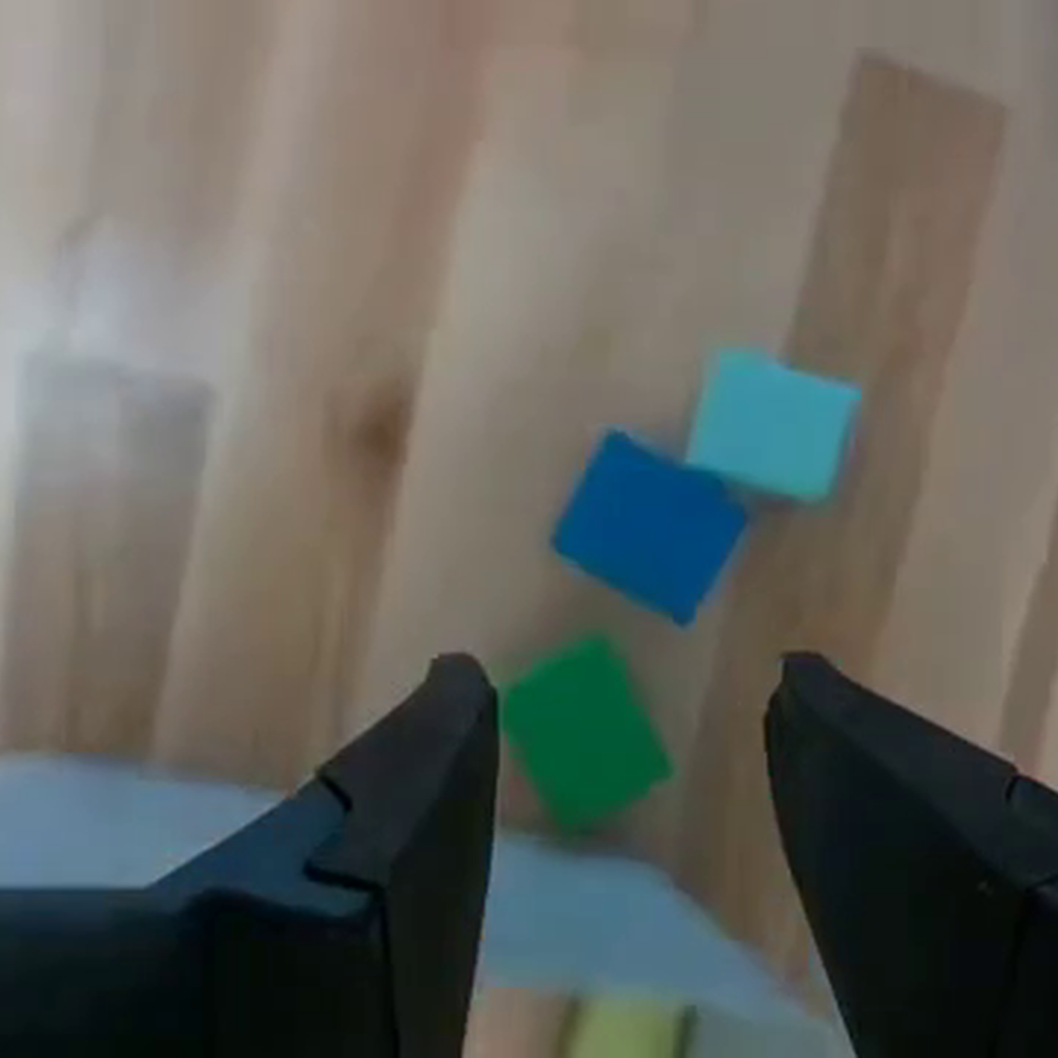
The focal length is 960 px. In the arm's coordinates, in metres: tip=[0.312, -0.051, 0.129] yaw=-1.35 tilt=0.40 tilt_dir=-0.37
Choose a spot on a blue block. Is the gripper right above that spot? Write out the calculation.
Blue block: at (648, 524)
Spot straight below the gripper: (470, 610)
Offset right in the image ≈ 0.037 m
Offset up in the image ≈ 0.020 m
Image right, in the arm's axes = (cos(yaw), sin(yaw)) = (cos(-1.35), sin(-1.35)) = (0.219, -0.976)
Image up, in the arm's axes = (-sin(yaw), cos(yaw)) = (0.976, 0.219)
Move = offset right * image right + offset up * image up = 0.037 * (0.219, -0.976) + 0.020 * (0.976, 0.219) = (0.028, -0.032) m
Goal = tip + move = (0.312, -0.051) + (0.028, -0.032) = (0.340, -0.083) m
Distance to move = sqrt(0.028^2 + (-0.032)^2) = 0.043 m
Lined up (within 0.02 m)? 0.043 >= 0.02, so no
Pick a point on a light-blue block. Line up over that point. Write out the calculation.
Light-blue block: at (774, 427)
Spot straight below the gripper: (470, 610)
Offset right in the image ≈ 0.068 m
Offset up in the image ≈ 0.043 m
Image right, in the arm's axes = (cos(yaw), sin(yaw)) = (cos(-1.35), sin(-1.35)) = (0.219, -0.976)
Image up, in the arm's axes = (-sin(yaw), cos(yaw)) = (0.976, 0.219)
Move = offset right * image right + offset up * image up = 0.068 * (0.219, -0.976) + 0.043 * (0.976, 0.219) = (0.057, -0.057) m
Goal = tip + move = (0.312, -0.051) + (0.057, -0.057) = (0.369, -0.108) m
Distance to move = sqrt(0.057^2 + (-0.057)^2) = 0.081 m
Lined up to begin with (within 0.02 m)? 0.081 >= 0.02, so no
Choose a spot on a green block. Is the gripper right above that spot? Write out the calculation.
Green block: at (583, 739)
Spot straight below the gripper: (470, 610)
Offset right in the image ≈ 0.023 m
Offset up in the image ≈ -0.029 m
Image right, in the arm's axes = (cos(yaw), sin(yaw)) = (cos(-1.35), sin(-1.35)) = (0.219, -0.976)
Image up, in the arm's axes = (-sin(yaw), cos(yaw)) = (0.976, 0.219)
Move = offset right * image right + offset up * image up = 0.023 * (0.219, -0.976) + (-0.029) * (0.976, 0.219) = (-0.023, -0.029) m
Goal = tip + move = (0.312, -0.051) + (-0.023, -0.029) = (0.289, -0.080) m
Distance to move = sqrt((-0.023)^2 + (-0.029)^2) = 0.037 m
Lined up (within 0.02 m)? 0.037 >= 0.02, so no
